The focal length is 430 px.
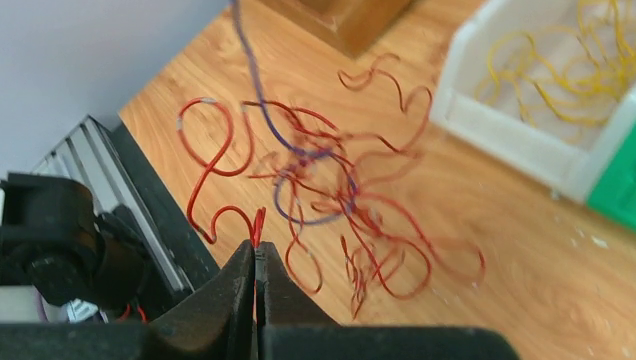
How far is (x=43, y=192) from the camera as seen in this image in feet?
1.02

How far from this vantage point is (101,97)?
0.60 metres

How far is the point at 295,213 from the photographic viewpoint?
0.38 meters

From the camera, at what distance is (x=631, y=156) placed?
0.25m

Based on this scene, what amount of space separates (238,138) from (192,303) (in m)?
0.38

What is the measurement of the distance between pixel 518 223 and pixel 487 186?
0.04 meters

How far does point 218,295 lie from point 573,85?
1.108 ft

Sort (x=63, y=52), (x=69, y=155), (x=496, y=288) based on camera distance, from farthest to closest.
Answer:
(x=69, y=155) > (x=63, y=52) > (x=496, y=288)

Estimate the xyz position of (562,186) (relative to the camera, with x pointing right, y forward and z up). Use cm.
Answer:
(14.9, 27.9, -0.4)

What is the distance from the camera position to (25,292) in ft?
1.57

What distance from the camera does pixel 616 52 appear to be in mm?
337

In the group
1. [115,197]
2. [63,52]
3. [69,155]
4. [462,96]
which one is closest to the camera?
[462,96]

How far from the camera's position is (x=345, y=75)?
44.2 cm

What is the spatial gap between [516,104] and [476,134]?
57 mm

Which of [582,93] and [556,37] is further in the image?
[556,37]

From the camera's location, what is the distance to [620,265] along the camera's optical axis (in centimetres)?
27.5

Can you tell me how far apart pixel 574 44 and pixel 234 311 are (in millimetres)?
368

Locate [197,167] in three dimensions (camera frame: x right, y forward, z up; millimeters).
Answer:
(-133, 462, 14)

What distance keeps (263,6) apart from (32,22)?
28.8 centimetres

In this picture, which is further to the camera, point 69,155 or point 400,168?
point 69,155

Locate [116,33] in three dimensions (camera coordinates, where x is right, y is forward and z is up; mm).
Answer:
(-275, 567, 200)

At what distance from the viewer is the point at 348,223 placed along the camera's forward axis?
0.36m

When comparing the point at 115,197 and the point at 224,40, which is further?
the point at 224,40
